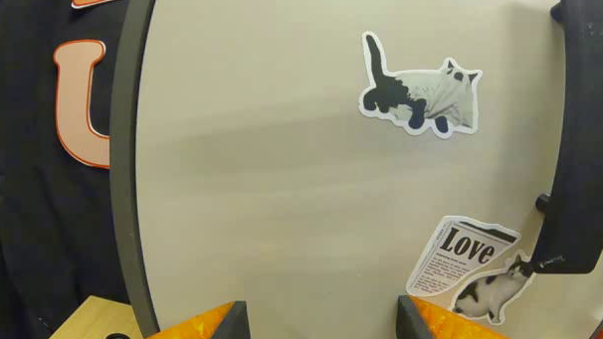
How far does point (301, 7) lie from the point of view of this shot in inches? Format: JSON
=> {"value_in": 5.5}
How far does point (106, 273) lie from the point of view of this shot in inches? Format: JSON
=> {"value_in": 25.6}
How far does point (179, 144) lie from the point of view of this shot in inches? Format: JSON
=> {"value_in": 6.2}
